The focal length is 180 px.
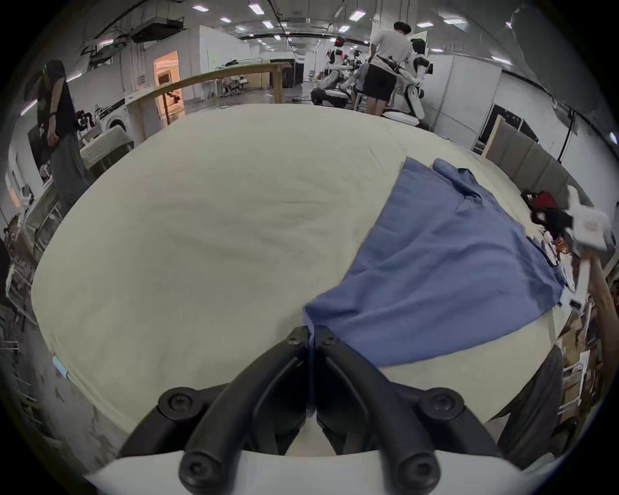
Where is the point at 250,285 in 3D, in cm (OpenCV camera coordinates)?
(-5.3, 3.3, 15.4)

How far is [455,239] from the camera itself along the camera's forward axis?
19.3 centimetres

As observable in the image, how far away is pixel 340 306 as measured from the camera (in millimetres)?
135

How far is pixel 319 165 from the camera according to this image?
0.30 metres

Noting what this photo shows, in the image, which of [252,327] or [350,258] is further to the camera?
[350,258]

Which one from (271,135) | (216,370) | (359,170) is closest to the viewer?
(216,370)

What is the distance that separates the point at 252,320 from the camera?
135mm

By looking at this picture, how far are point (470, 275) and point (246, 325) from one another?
0.798ft

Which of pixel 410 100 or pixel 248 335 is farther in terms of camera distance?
pixel 410 100

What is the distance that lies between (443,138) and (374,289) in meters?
1.21

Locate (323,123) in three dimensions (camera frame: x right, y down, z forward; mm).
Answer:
(44, -411, 514)

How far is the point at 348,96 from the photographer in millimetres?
2643

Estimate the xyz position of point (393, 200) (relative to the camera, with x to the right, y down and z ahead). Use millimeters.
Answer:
(123, -70, 246)

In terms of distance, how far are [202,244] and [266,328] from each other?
0.376ft

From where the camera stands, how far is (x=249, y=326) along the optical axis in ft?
0.43

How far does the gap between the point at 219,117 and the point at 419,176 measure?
31.29 inches

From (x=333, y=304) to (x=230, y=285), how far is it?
0.09 metres

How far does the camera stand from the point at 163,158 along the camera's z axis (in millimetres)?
340

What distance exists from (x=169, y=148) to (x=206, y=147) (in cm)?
17.7

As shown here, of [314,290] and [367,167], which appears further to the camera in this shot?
[367,167]

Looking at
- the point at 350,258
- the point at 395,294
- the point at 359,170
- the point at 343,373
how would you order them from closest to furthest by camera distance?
1. the point at 343,373
2. the point at 395,294
3. the point at 350,258
4. the point at 359,170

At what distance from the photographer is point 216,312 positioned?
5.31 inches

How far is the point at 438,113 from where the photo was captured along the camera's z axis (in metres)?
2.10
